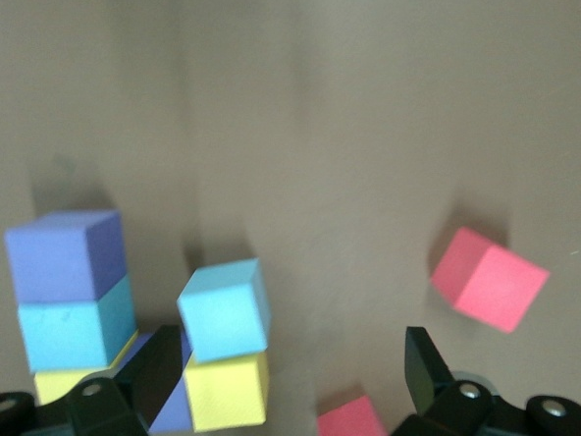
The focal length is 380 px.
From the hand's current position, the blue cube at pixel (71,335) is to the left.
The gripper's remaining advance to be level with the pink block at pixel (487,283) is 5.9 inches.
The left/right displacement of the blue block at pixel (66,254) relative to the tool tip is 7.1 inches to the left.
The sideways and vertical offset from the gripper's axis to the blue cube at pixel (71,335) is 7.3 inches to the left and 2.1 inches down.
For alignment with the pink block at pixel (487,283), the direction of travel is right.
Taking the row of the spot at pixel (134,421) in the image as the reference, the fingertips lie above it.
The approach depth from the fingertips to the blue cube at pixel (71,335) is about 5.1 inches.
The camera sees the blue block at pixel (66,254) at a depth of 11.2 inches.
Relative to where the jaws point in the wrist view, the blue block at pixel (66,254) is 0.5 inches up.
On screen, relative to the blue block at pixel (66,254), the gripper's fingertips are lower.
